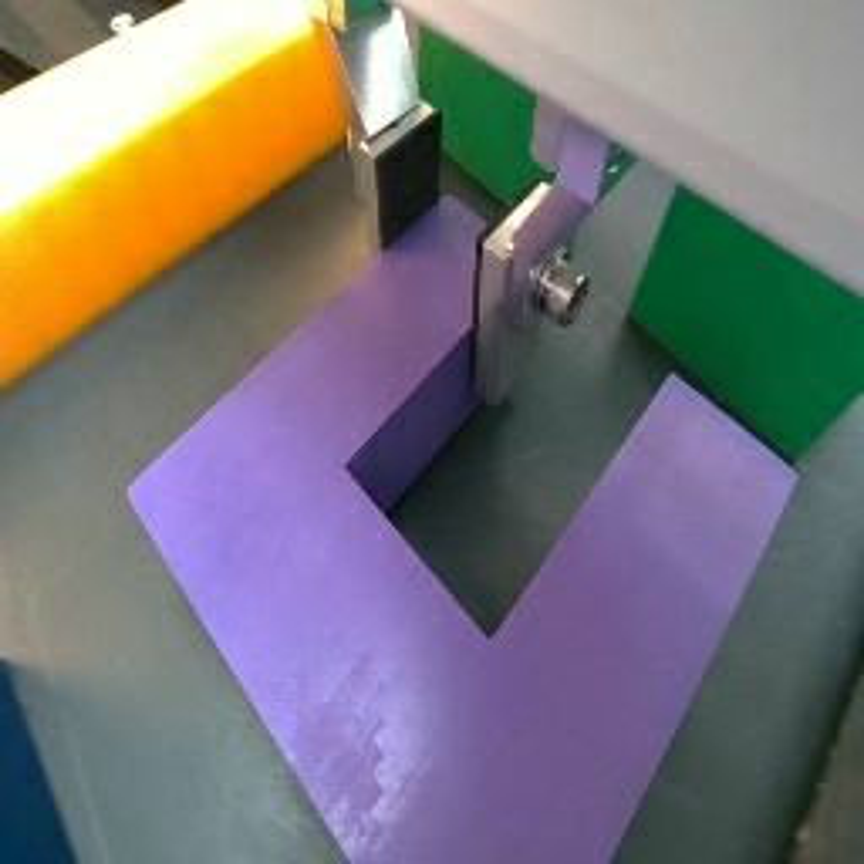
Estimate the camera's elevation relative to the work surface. The camera is at 13.1 centimeters.
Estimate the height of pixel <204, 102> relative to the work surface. It's 3.4 centimeters up.
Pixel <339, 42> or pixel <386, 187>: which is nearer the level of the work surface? It's pixel <386, 187>.
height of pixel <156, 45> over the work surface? Its height is 3.8 centimeters.
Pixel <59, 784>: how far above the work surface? Its height is 0.0 centimeters.
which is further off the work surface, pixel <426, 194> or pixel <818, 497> Pixel <426, 194> is higher.
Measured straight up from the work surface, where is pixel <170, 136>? Its height is 3.2 centimeters.
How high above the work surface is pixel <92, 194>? It's 3.0 centimeters up.
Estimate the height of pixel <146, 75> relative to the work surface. Its height is 3.7 centimeters.
